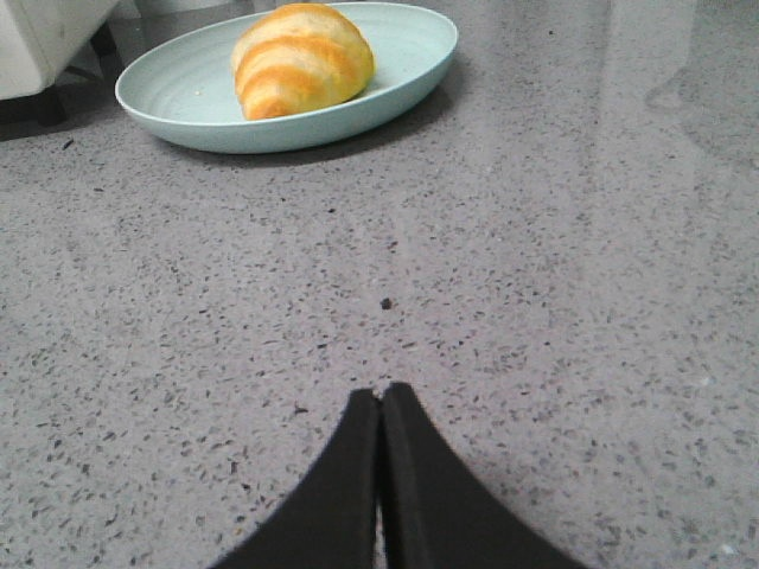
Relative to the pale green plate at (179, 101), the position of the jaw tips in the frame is lower.
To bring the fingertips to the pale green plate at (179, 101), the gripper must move 0.127m left, 0.042m up and 0.292m forward.
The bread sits 0.314m from the camera.
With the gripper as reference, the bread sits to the left.
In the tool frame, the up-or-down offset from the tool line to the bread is 0.068m up.
